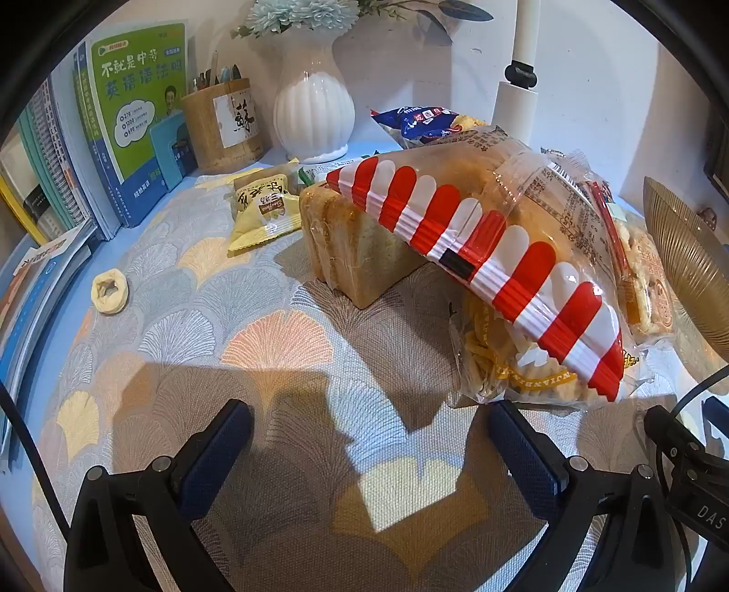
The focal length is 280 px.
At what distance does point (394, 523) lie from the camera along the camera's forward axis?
7.7cm

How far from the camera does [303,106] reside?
0.22 m

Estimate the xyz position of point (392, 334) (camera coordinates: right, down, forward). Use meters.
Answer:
(0.013, 0.007, 0.127)

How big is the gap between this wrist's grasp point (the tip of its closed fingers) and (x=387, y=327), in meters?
0.03

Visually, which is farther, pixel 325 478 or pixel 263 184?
pixel 263 184

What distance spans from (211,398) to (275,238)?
0.363 feet

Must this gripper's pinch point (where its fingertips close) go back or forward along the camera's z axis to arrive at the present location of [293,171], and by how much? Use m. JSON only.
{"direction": "forward", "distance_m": 0.051}

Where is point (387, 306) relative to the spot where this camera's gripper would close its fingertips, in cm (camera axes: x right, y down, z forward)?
(1.2, -4.1, 0.8)

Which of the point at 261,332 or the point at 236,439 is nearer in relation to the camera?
the point at 236,439

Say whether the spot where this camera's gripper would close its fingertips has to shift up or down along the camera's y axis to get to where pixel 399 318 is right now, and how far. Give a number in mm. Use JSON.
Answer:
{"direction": "up", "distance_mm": 35}

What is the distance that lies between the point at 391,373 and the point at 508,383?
4.7cm

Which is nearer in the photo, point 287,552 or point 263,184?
point 287,552

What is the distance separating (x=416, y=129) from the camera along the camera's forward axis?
16.0 cm

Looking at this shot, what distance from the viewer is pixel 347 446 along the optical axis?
0.10m

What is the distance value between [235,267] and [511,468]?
0.564 ft

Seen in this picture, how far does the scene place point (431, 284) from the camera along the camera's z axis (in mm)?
145

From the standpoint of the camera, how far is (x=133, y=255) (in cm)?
17.4

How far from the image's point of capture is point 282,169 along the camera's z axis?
181 mm

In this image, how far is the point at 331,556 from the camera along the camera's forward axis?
70 mm

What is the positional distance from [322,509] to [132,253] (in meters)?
0.24

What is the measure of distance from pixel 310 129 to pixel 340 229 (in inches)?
8.46

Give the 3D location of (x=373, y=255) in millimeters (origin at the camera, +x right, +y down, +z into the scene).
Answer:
(4, -26, 113)

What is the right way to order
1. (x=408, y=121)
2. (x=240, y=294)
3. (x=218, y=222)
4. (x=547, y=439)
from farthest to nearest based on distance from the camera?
1. (x=218, y=222)
2. (x=408, y=121)
3. (x=240, y=294)
4. (x=547, y=439)

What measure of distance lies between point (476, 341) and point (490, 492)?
0.192ft

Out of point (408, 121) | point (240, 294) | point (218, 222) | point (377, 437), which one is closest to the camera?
point (377, 437)

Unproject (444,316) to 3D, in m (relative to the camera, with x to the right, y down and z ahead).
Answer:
(0.038, -0.001, 0.132)

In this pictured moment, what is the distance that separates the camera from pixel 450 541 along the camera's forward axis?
0.235 feet
